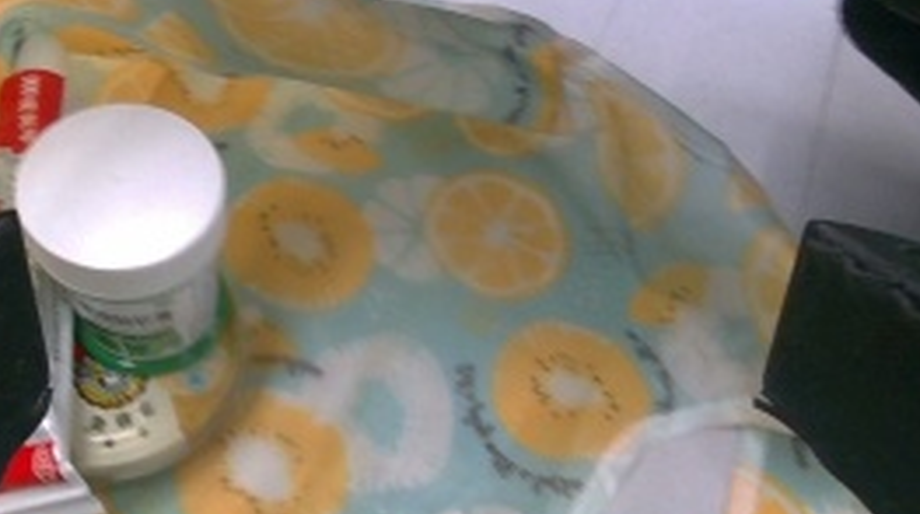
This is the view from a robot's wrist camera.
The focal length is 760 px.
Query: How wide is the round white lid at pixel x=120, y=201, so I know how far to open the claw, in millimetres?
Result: Looks like 40 millimetres.
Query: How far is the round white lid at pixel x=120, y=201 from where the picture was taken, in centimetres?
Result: Roughly 15.1 centimetres.
